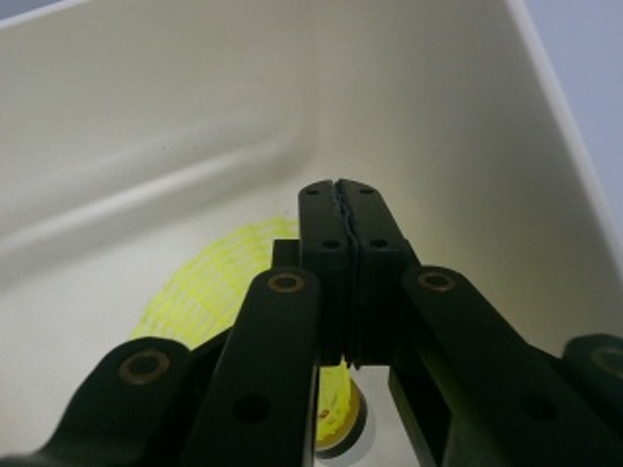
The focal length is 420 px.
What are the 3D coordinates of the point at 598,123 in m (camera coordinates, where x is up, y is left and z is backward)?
(0.057, -0.150, -0.220)

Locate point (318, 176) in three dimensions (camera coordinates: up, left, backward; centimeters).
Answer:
(2.7, -0.3, -19.7)

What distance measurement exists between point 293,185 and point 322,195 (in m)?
0.079

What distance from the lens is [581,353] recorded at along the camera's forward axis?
62 mm

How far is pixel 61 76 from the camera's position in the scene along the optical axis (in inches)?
5.17

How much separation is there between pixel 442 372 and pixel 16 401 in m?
0.195

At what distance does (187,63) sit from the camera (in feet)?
0.489

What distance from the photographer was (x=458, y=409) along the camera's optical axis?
5.7 cm

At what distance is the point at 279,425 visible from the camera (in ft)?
0.163

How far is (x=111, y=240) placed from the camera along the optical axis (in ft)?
0.614

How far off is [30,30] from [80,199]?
0.089 meters

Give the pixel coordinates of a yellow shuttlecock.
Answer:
[215, 283]

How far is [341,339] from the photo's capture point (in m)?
0.090

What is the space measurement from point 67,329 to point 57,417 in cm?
3.8

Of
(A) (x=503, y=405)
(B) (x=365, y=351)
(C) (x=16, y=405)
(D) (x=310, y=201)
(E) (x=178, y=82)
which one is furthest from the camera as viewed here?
(C) (x=16, y=405)

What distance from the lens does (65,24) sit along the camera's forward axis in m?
0.112

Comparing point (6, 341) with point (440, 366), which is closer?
point (440, 366)
